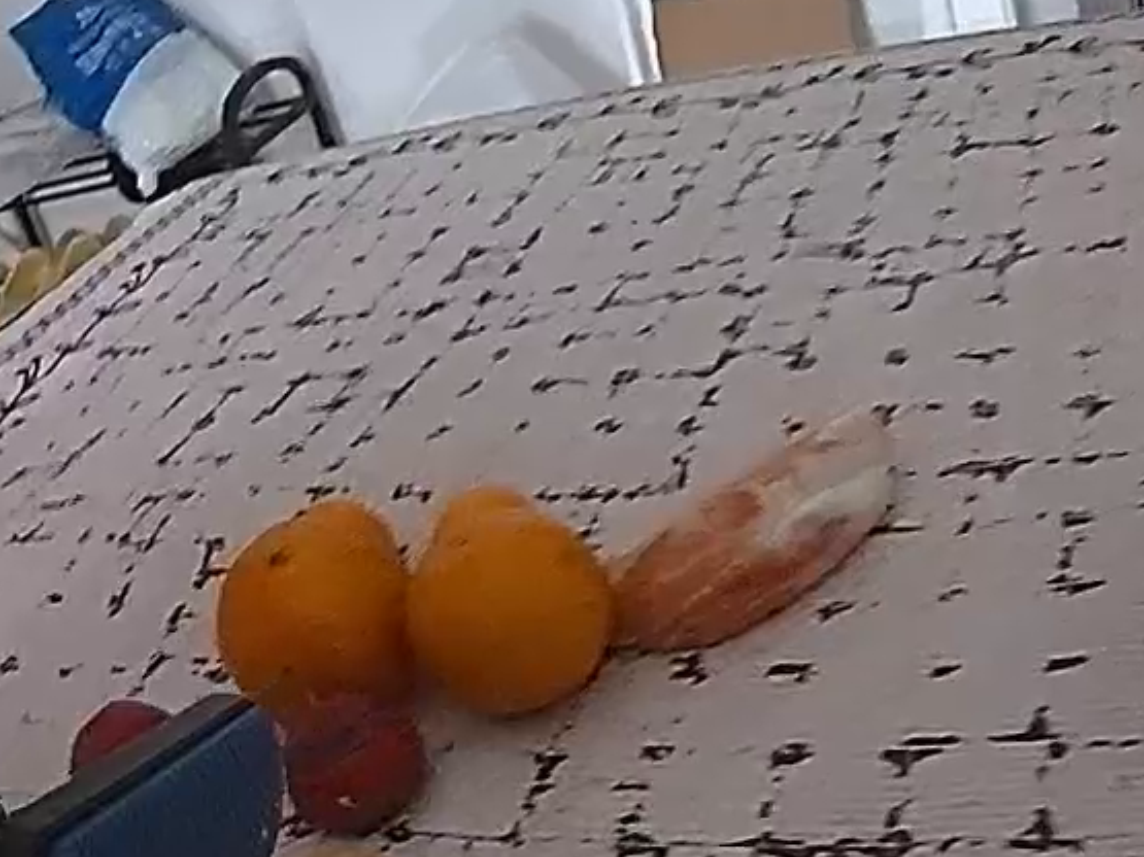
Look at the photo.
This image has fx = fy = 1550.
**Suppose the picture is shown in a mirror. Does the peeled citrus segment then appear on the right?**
no

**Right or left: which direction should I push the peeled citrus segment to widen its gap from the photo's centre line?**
right

